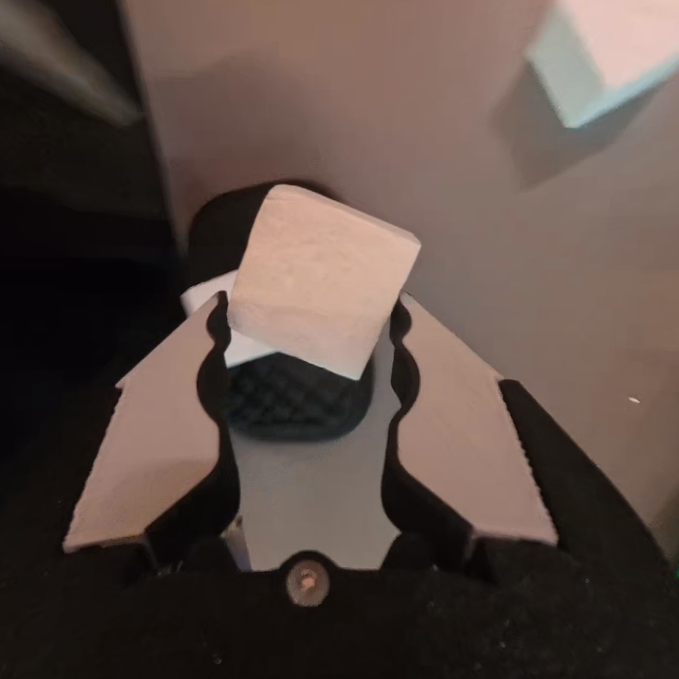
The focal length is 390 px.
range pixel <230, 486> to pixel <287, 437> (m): 0.210
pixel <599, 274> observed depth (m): 0.241
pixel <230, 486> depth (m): 0.074
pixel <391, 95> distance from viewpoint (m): 0.244
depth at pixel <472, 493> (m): 0.070
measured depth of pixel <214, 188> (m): 0.275
